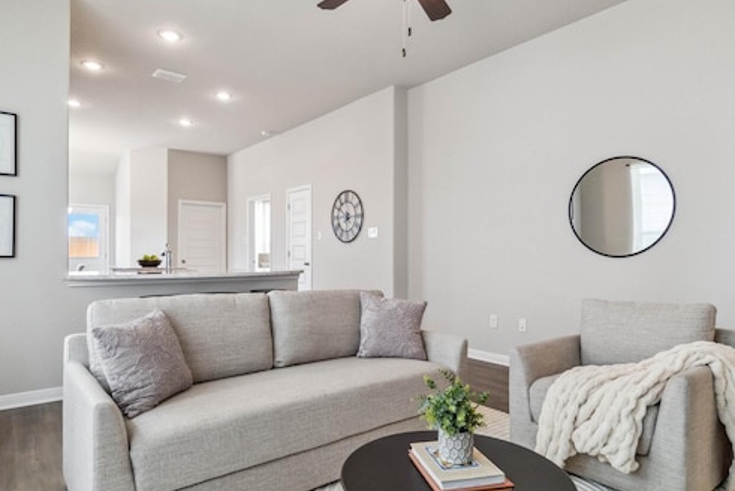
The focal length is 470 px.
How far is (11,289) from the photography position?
3179 mm

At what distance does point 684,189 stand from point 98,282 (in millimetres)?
4296

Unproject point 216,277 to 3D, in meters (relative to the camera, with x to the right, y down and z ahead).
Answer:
(-1.33, 0.29, 4.06)

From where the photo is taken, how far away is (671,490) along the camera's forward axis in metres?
1.79

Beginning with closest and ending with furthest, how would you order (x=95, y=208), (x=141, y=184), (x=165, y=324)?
(x=165, y=324) < (x=141, y=184) < (x=95, y=208)

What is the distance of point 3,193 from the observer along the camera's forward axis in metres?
3.16

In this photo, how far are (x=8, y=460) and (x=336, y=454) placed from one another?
5.67ft

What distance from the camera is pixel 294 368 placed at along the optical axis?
248cm

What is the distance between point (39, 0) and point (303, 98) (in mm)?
2856

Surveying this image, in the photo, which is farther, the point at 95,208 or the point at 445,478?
the point at 95,208

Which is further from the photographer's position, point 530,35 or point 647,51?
point 530,35

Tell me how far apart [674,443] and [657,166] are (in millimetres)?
2342

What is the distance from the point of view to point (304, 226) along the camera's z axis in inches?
268

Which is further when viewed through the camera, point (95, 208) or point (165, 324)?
point (95, 208)

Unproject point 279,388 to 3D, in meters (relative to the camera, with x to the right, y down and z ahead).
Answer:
(-0.40, 0.65, 2.08)

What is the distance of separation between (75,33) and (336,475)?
4.26m

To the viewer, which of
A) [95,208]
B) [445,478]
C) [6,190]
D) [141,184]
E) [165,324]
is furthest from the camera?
[95,208]

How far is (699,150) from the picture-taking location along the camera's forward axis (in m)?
3.28

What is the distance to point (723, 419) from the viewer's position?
78.1 inches

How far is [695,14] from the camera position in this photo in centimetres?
334

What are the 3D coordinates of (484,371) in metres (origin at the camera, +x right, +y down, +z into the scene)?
(1.04, 1.13, 4.14)

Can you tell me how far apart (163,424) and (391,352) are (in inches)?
54.9

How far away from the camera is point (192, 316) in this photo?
91.1 inches
